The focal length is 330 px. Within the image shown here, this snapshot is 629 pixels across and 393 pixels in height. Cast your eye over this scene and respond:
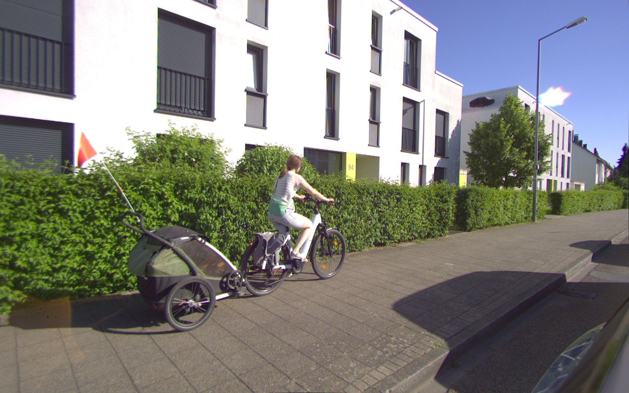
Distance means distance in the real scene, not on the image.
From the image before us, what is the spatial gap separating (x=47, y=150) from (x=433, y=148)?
15.0 meters

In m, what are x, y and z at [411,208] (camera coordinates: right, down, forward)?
(2.61, 0.38, 8.36)

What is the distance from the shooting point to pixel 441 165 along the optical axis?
17.0 metres

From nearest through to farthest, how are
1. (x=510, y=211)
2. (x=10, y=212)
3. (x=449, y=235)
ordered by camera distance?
(x=10, y=212), (x=449, y=235), (x=510, y=211)

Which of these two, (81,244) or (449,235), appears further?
(449,235)

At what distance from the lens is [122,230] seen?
406 cm

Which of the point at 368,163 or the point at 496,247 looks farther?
the point at 368,163

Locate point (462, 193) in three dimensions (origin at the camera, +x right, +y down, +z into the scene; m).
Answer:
(5.18, 0.02, 11.06)

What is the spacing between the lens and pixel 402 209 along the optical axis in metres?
8.02

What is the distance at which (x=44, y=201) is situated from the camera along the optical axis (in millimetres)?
3638

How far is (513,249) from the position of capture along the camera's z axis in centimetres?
768

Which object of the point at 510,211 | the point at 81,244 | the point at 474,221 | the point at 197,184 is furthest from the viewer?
the point at 510,211

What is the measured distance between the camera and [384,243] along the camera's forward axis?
26.6ft

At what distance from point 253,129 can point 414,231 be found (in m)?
5.26

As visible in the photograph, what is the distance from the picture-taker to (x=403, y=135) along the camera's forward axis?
1478cm

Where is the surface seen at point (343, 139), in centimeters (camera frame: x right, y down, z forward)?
(122, -187, 1189)

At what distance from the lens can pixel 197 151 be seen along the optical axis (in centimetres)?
570

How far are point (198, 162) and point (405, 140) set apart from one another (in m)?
11.2

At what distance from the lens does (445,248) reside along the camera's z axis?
7.48 metres

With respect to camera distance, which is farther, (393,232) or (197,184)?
(393,232)

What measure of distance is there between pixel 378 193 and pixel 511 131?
1316 centimetres

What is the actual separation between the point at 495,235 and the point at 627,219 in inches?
529

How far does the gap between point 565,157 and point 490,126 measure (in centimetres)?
2484
